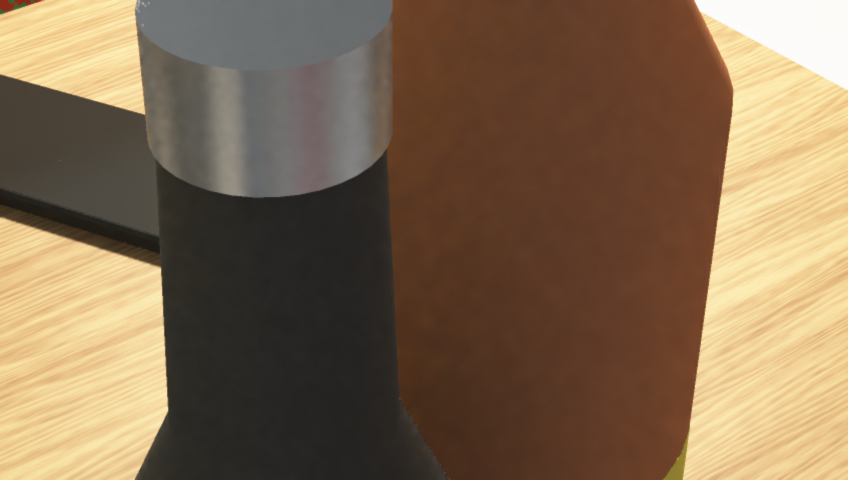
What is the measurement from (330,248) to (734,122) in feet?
1.835

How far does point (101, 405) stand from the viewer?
0.595m

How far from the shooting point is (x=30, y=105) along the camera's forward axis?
73.5 cm

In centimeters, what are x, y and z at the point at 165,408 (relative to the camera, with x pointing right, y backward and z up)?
(-8.9, -59.4, -5.8)

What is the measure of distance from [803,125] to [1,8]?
0.595 m

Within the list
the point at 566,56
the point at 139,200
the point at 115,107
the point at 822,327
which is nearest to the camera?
the point at 566,56

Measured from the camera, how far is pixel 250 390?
0.713 feet

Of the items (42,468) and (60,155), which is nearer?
(42,468)

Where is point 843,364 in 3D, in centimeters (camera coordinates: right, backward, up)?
(14.9, -61.6, -4.4)

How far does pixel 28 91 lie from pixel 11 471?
22.8 cm

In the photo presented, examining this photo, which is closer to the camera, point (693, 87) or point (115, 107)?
point (693, 87)

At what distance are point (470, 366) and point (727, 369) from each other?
32.3 centimetres

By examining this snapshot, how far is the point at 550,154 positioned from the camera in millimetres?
286

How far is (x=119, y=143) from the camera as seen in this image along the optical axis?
28.04 inches

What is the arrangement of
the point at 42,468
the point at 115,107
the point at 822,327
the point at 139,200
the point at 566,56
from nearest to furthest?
1. the point at 566,56
2. the point at 42,468
3. the point at 822,327
4. the point at 139,200
5. the point at 115,107

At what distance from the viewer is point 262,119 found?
0.194 meters

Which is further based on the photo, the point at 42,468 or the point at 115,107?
the point at 115,107

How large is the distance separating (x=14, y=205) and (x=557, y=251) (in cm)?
43.4

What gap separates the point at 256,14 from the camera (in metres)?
0.200

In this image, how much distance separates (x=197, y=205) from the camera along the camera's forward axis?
204 mm

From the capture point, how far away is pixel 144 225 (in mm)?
666

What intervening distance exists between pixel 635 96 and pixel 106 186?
0.428m

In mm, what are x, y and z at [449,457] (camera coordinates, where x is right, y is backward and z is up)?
(5, -320, -40)
